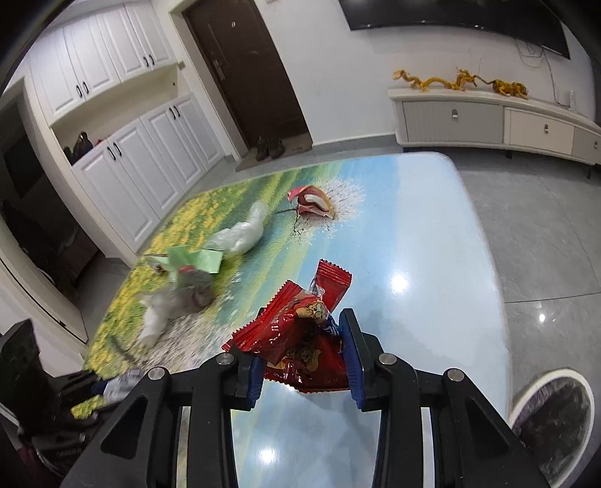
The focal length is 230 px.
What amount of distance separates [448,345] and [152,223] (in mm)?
1959

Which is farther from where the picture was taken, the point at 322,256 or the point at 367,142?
the point at 367,142

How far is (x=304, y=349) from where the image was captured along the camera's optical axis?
103 mm

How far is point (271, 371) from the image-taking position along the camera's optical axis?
0.105m

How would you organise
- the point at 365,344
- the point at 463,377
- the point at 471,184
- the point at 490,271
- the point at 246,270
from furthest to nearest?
the point at 471,184 → the point at 246,270 → the point at 490,271 → the point at 365,344 → the point at 463,377

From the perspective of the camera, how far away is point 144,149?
137.4cm

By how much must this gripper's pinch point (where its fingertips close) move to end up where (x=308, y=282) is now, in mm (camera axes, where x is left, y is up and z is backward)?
(-2, 11, -86)

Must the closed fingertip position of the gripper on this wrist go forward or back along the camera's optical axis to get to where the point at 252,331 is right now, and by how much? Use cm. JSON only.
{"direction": "back", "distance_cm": 3.9}

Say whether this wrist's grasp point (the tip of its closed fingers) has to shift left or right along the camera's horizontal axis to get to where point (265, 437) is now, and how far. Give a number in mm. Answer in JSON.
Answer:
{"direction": "left", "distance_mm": 30}

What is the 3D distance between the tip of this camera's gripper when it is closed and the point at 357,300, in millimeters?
70

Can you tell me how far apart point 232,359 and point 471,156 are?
1515mm

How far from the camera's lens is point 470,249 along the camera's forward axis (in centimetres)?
17.4

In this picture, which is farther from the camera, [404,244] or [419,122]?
[419,122]

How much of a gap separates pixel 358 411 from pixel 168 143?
2.191 meters

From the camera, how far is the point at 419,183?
0.851 feet

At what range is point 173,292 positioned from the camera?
0.216 meters

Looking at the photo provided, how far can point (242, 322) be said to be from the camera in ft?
0.685

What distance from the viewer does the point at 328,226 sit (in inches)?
10.26

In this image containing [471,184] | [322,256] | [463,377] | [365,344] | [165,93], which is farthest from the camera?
[165,93]

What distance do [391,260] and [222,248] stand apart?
19.0cm

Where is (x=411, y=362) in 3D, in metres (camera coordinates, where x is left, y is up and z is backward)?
(-0.073, -0.074, -0.135)

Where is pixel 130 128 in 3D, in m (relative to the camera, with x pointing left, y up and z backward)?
(1.358, 0.990, -1.210)

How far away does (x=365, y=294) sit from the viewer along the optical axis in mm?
187

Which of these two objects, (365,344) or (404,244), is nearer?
(365,344)

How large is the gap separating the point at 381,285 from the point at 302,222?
0.134m

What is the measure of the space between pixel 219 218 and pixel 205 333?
0.219 meters

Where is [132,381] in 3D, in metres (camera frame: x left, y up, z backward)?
(0.169, -0.123, -0.153)
